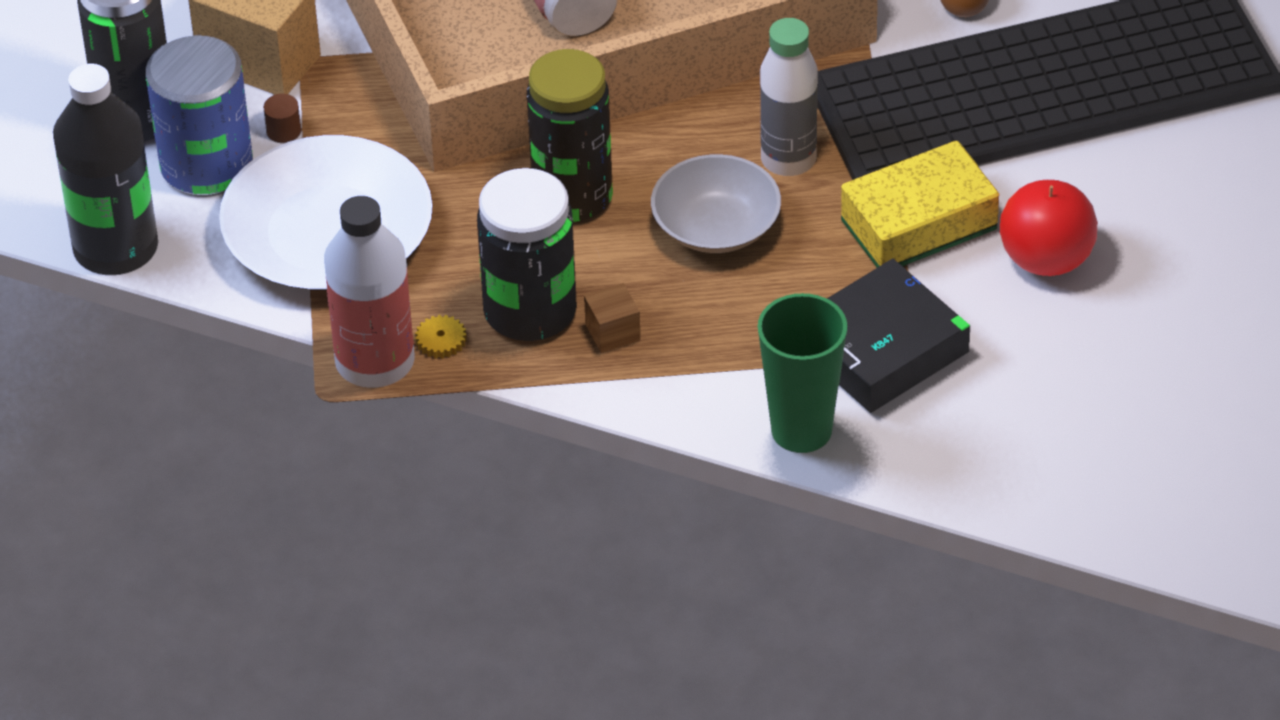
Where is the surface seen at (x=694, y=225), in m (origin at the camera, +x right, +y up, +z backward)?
(0.042, 0.104, -3.449)

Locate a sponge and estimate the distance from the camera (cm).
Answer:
(920,206), 340.7 cm

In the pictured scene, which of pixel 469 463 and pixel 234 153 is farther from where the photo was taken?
pixel 469 463

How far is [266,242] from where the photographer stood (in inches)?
135.64

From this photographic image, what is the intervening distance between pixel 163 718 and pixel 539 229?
1.105 metres

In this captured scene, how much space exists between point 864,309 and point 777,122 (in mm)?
187

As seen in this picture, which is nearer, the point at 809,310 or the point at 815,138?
the point at 809,310

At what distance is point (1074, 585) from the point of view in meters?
3.234

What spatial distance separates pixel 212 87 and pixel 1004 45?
640mm

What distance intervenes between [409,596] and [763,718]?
1.230 ft

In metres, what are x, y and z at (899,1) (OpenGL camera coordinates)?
(0.212, 0.292, -3.619)

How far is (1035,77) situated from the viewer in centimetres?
353.2

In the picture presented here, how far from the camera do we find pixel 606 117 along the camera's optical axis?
3.395 meters

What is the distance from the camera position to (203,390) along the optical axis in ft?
14.782

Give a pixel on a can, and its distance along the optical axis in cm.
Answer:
(199, 114), 341.9 cm

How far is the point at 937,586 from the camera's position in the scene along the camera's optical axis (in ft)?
14.152

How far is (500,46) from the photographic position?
11.775ft

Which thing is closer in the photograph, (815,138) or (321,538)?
(815,138)

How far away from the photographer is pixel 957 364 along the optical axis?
3353mm
